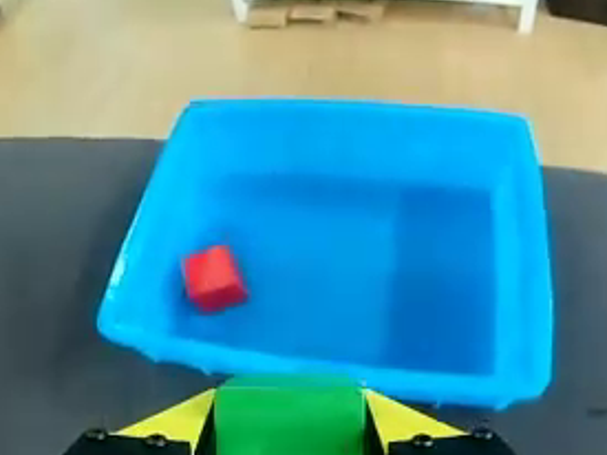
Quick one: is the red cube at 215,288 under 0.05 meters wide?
yep
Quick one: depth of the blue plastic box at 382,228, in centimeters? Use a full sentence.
The blue plastic box at 382,228 has a depth from the camera of 31.3 centimeters.
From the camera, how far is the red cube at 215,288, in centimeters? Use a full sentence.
The distance from the camera to the red cube at 215,288 is 27.3 centimeters.
